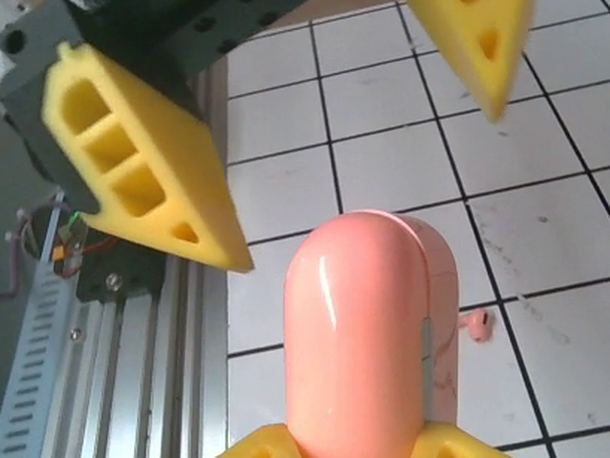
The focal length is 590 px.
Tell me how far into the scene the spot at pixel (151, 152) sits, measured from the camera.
About 0.139 m
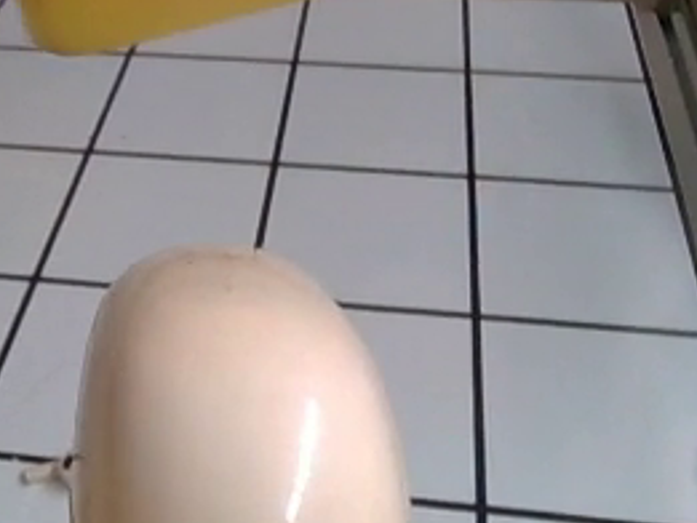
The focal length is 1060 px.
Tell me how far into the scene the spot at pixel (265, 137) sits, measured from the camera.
About 0.568 m
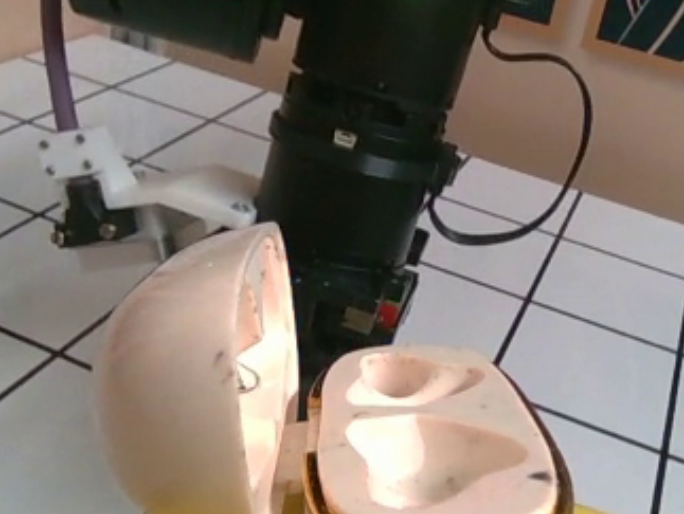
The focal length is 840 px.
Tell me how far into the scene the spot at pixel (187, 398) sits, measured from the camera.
About 0.067 m
